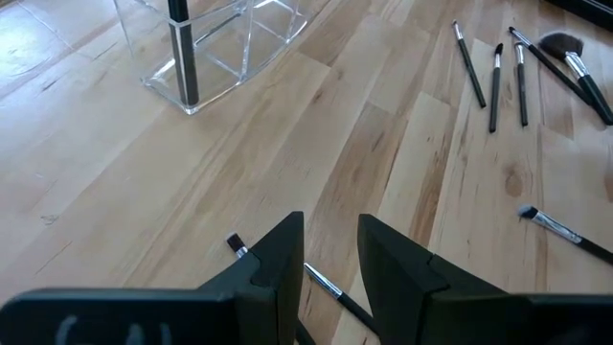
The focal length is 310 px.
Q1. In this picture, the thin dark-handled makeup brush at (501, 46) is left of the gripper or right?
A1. Right.

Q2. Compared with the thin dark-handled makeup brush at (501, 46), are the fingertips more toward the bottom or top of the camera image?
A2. Bottom.

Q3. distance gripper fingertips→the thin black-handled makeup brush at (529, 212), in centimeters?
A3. 23 centimeters.

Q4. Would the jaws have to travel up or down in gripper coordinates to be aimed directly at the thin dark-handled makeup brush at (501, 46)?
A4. Up.

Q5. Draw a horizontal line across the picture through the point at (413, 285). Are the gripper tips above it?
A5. Yes.

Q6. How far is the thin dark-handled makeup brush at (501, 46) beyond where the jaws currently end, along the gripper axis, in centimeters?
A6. 32 centimeters.

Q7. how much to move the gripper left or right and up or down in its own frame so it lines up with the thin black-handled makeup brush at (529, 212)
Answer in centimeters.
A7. Right: 18 centimeters, down: 6 centimeters.

